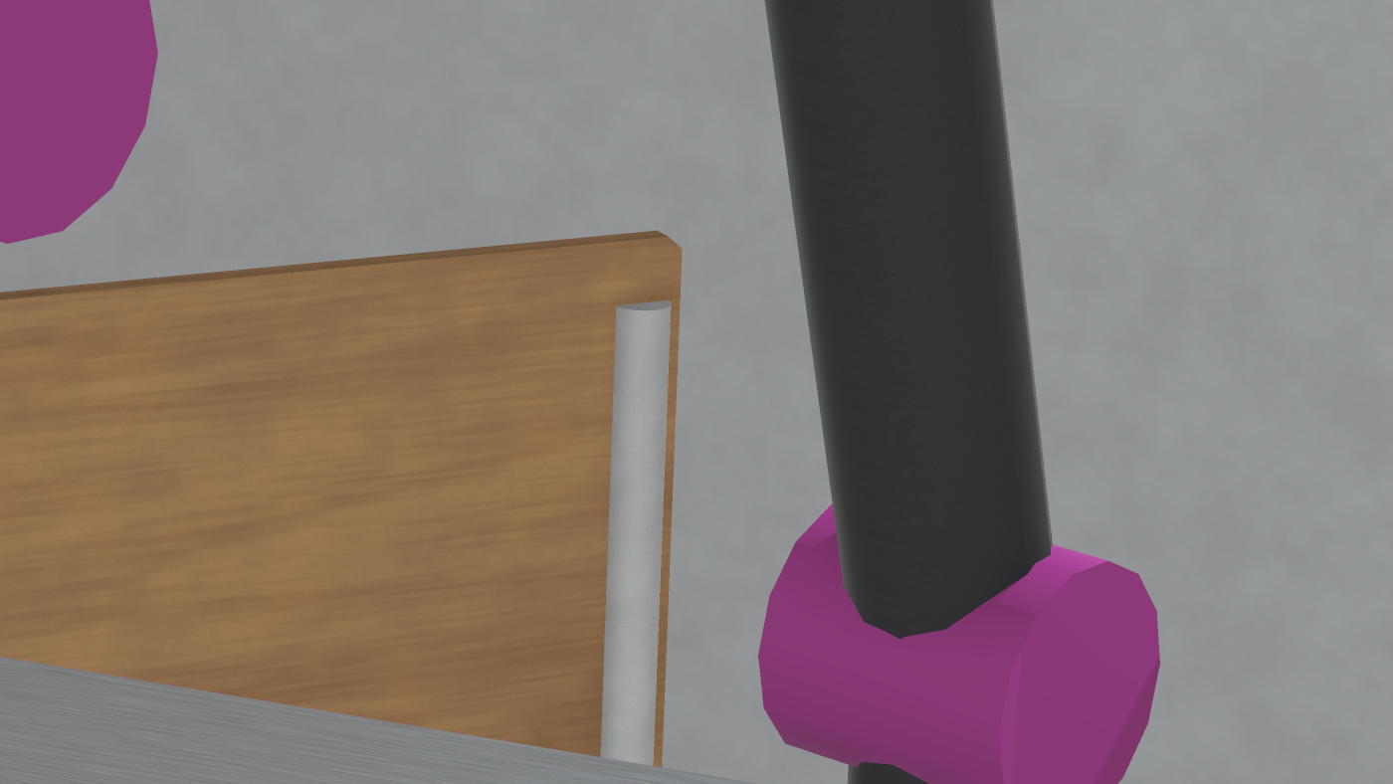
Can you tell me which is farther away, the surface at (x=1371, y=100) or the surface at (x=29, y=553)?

The surface at (x=1371, y=100).

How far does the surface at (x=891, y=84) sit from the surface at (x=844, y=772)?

Approx. 2.73 m.

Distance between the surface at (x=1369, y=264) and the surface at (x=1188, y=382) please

Approx. 0.16 m.

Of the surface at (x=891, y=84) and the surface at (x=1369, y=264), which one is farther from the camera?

The surface at (x=1369, y=264).

